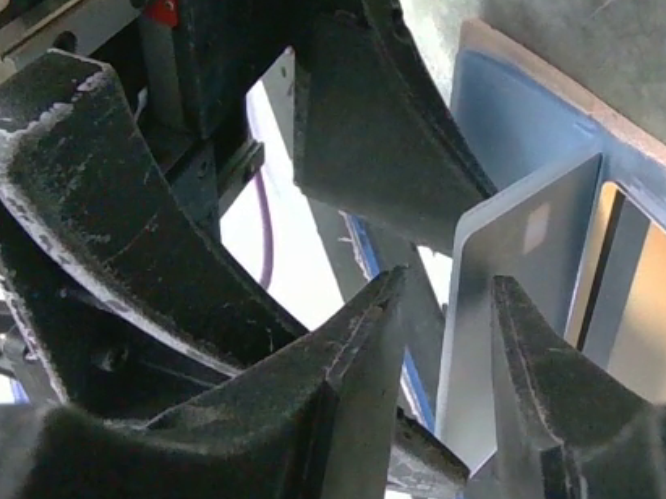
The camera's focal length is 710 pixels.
the spot at (263, 119)/the spot at (611, 336) farther from lens:
The spot at (263, 119)
true distance the spot at (127, 423) to the spot at (611, 336):
10.7 centimetres
nearest pick (the spot at (642, 481), the spot at (446, 122)):
The spot at (642, 481)
closer to viewer the spot at (127, 423) vs the spot at (504, 8):
The spot at (127, 423)
real distance the spot at (446, 122) to the spot at (73, 397):
10.0 centimetres
the spot at (73, 397) distance to camera:
14.0 centimetres
the spot at (263, 119) / the spot at (504, 8) distance:
26.8 centimetres
